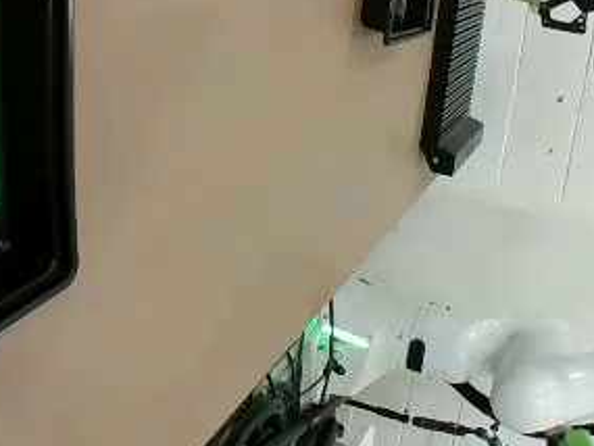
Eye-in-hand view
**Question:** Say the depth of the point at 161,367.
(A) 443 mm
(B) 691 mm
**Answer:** (A) 443 mm

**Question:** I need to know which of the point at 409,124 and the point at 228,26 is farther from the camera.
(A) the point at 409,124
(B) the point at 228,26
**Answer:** (A) the point at 409,124

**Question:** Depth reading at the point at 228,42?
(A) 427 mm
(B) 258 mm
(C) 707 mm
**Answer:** (A) 427 mm

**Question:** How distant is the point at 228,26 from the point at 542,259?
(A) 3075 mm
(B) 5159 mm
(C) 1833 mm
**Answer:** (C) 1833 mm

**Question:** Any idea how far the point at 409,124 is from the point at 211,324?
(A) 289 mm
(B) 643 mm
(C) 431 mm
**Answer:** (C) 431 mm

